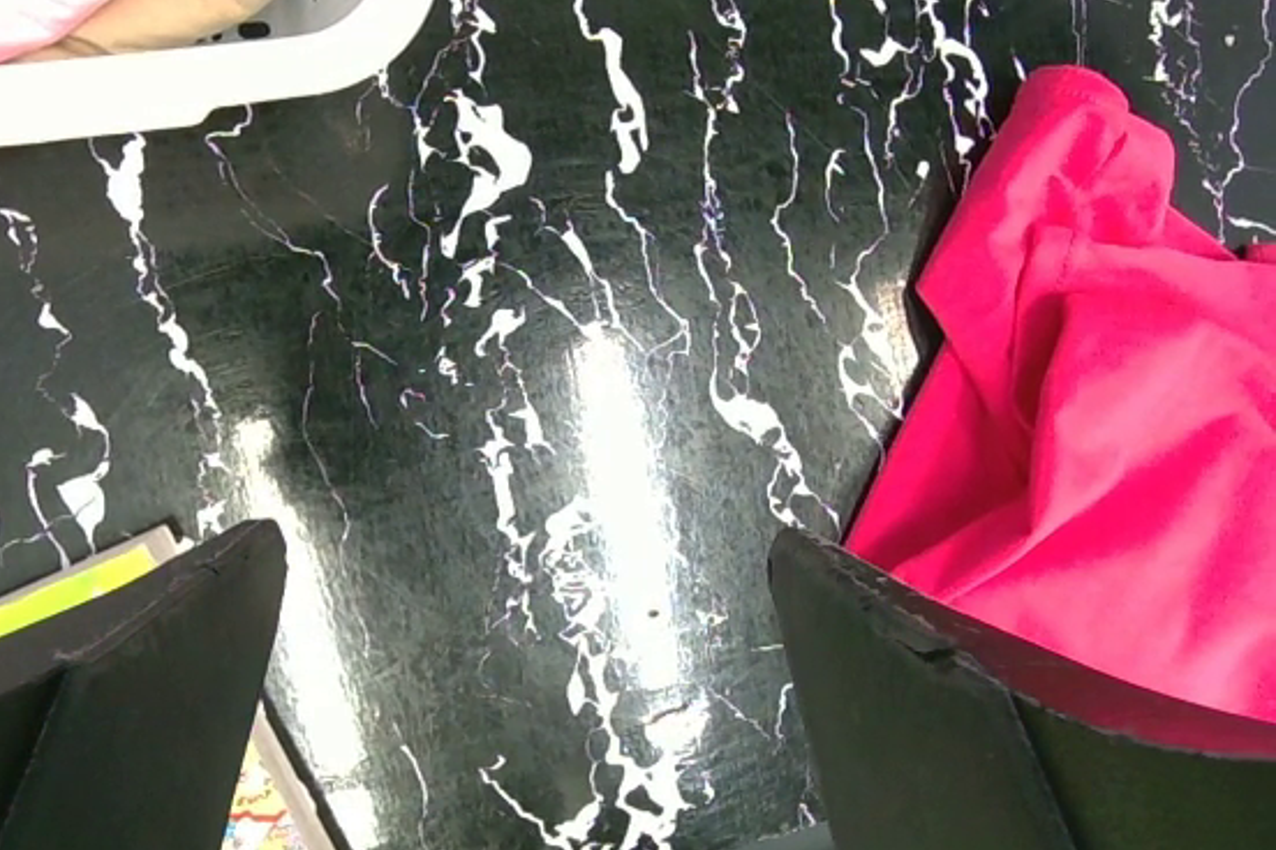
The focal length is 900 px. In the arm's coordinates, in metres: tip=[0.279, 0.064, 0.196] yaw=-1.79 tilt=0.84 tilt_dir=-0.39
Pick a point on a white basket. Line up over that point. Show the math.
White basket: pixel (354, 15)
Spot straight below the gripper: (439, 467)
Offset right in the image: about -0.029 m
Offset up in the image: about 0.117 m
Image right, in the arm's axes = (cos(yaw), sin(yaw)) = (cos(-1.79), sin(-1.79)) = (-0.217, -0.976)
Image up, in the arm's axes = (-sin(yaw), cos(yaw)) = (0.976, -0.217)
Move = offset right * image right + offset up * image up = -0.029 * (-0.217, -0.976) + 0.117 * (0.976, -0.217) = (0.120, 0.003) m
Goal = tip + move = (0.279, 0.064) + (0.120, 0.003) = (0.399, 0.067) m
Length of the move = sqrt(0.120^2 + 0.003^2) = 0.120 m
Lined up already (within 0.02 m)? 0.120 >= 0.02, so no
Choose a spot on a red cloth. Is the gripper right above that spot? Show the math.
Red cloth: pixel (1073, 488)
Spot straight below the gripper: (439, 467)
Offset right in the image: about 0.225 m
Offset up in the image: about -0.004 m
Image right, in the arm's axes = (cos(yaw), sin(yaw)) = (cos(-1.79), sin(-1.79)) = (-0.217, -0.976)
Image up, in the arm's axes = (-sin(yaw), cos(yaw)) = (0.976, -0.217)
Move = offset right * image right + offset up * image up = 0.225 * (-0.217, -0.976) + (-0.004) * (0.976, -0.217) = (-0.053, -0.219) m
Goal = tip + move = (0.279, 0.064) + (-0.053, -0.219) = (0.226, -0.155) m
Length of the move = sqrt((-0.053)^2 + (-0.219)^2) = 0.225 m
Lined up (within 0.02 m)? 0.225 >= 0.02, so no
